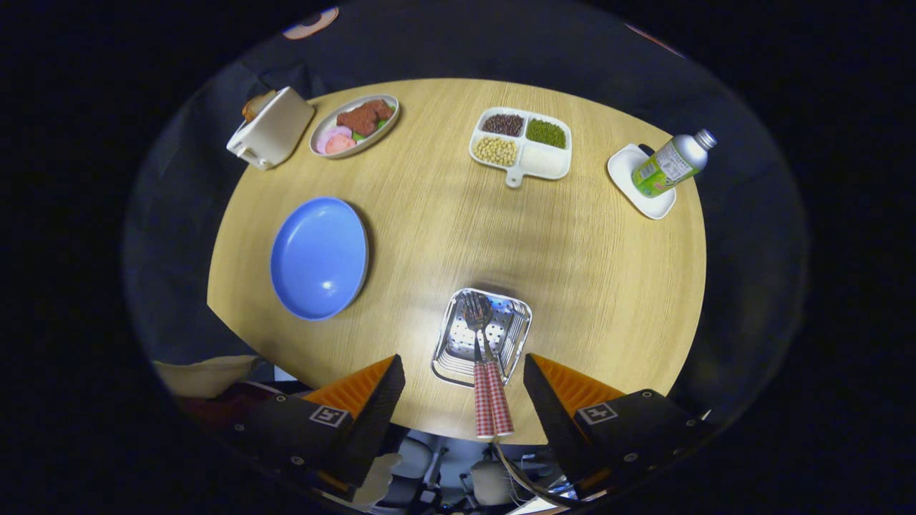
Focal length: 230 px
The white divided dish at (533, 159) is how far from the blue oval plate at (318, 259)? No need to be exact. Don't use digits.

Thirty-six centimetres.

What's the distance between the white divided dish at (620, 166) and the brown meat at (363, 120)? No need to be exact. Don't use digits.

Forty-five centimetres.

